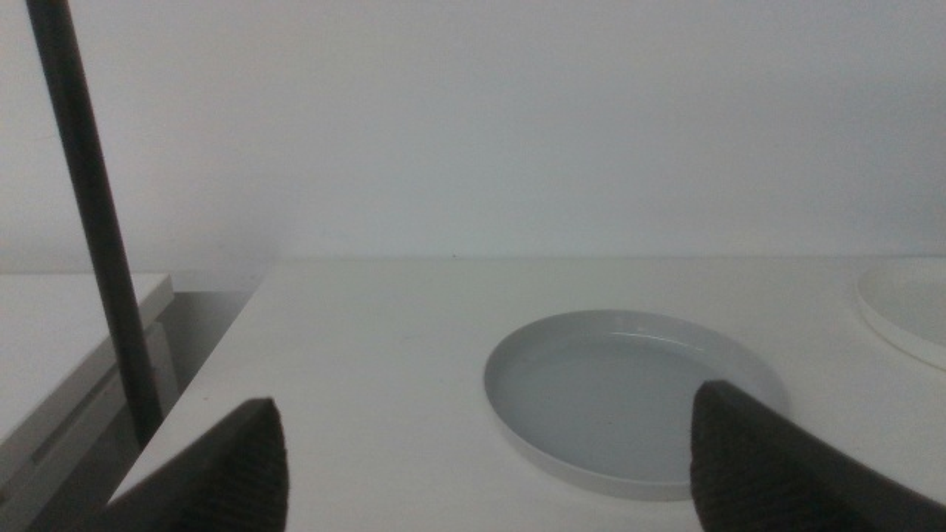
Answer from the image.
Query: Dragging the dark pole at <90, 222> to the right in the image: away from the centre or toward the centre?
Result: Toward the centre
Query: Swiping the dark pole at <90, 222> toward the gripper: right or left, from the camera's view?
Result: Right
